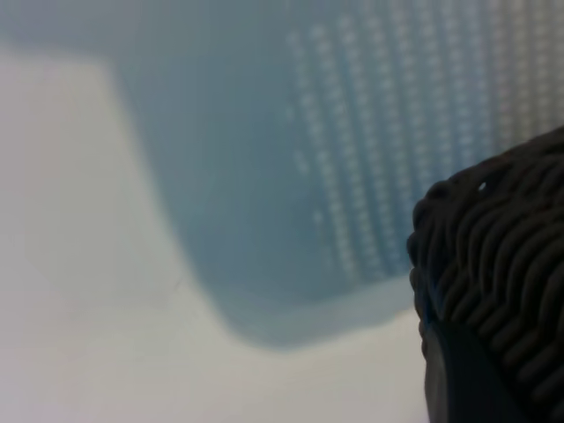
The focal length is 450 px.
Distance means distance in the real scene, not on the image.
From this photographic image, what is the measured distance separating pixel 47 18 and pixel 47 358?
12.9 centimetres

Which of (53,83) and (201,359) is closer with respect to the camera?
(53,83)

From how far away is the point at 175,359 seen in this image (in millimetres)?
207

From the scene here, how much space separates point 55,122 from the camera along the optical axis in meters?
0.15

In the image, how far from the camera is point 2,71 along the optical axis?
140mm

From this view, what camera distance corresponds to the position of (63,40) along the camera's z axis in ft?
0.47

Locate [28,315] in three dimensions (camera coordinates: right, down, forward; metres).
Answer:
(-0.099, 0.044, 0.177)

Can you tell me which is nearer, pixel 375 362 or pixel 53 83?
pixel 53 83

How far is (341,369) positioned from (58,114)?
18.5 centimetres

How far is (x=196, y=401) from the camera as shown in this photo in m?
0.22

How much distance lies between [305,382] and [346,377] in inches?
0.97

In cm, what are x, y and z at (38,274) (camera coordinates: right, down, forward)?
(-9.3, 2.8, 17.2)

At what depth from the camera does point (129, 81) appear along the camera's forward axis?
15.4 centimetres

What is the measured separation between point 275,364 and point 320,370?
0.03 m

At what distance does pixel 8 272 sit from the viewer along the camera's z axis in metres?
0.17

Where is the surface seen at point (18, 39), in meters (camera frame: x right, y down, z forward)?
(-0.081, -0.048, 0.138)

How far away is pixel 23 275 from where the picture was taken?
169 mm

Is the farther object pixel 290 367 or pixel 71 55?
pixel 290 367

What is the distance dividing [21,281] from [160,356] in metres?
0.07

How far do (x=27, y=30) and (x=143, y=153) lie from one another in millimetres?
51

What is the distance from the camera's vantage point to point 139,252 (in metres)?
0.18
